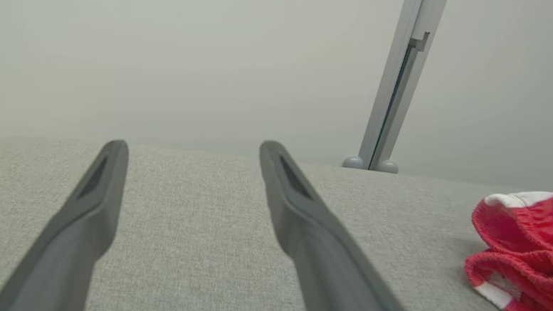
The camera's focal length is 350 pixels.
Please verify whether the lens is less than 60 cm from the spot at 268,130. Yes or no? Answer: no
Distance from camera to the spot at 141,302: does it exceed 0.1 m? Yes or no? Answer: yes
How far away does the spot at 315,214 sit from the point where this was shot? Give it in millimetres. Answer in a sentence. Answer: From the lens, the spot at 315,214 is about 81 mm away.
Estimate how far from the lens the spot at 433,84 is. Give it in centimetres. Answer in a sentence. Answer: The z-distance from the camera to the spot at 433,84 is 73.2 cm.
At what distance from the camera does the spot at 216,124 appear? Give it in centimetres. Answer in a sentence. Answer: The spot at 216,124 sits 74.0 cm from the camera.
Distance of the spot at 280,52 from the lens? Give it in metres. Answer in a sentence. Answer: The spot at 280,52 appears at a camera distance of 0.675 m.
